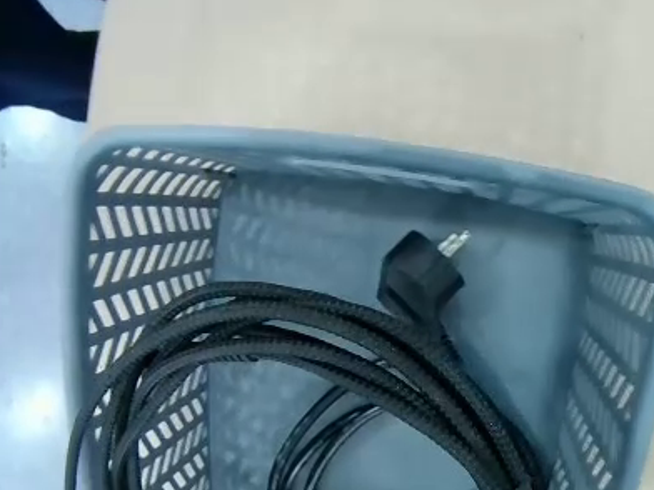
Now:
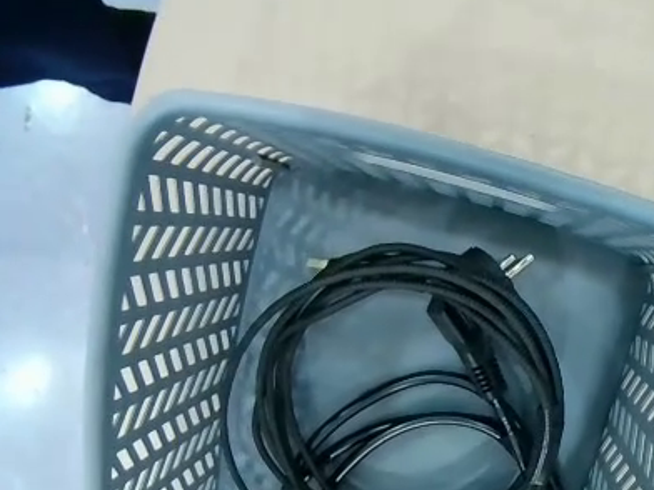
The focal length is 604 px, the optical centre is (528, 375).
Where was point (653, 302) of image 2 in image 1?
[596, 261]
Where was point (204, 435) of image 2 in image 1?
[189, 439]
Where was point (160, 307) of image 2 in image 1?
[128, 324]
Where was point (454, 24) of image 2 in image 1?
[377, 16]
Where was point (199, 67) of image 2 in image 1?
[143, 92]
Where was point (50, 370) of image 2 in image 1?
[56, 395]
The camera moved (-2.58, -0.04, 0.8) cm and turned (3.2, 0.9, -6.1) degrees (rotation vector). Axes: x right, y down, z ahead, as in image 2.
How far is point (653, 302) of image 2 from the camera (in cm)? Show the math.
In image 1: (596, 261)
Lens distortion: small
With the camera's turn undone = (596, 261) rotated by (-3.2, -0.9, 6.1) degrees = (596, 303)
Shift in x = 596 - 653 = -57 px
Pixels from centre = 596 - 528 = 68 px
Depth = (focal length · move right - pixels from centre · move ahead) / shift = (604 · (-2.58) - 68 · 0.8) / (-57) = (-1558.32 - 54.4) / (-57) = -1612.72 / (-57) = 28.3 cm
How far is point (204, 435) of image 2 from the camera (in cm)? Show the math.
In image 1: (189, 439)
Lens distortion: too large to triangulate
Estimated depth ≈ 28.2 cm
